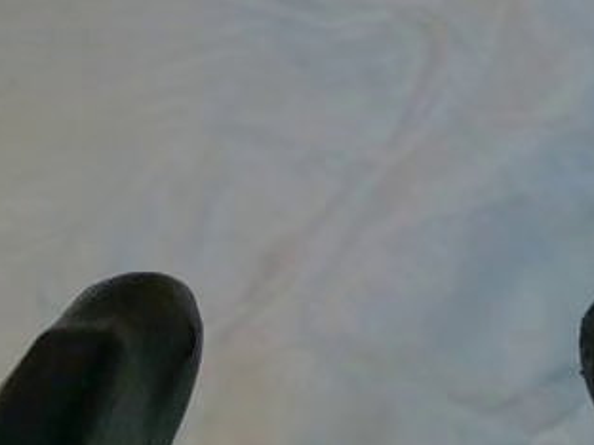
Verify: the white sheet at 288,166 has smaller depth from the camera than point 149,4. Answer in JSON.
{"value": true}
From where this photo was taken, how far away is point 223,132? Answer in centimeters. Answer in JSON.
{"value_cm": 36.0}
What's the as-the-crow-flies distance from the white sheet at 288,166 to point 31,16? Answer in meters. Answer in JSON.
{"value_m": 0.225}
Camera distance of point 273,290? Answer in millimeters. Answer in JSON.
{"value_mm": 297}
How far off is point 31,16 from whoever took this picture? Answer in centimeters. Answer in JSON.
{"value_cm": 46.7}
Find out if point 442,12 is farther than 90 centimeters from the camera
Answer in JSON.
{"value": false}
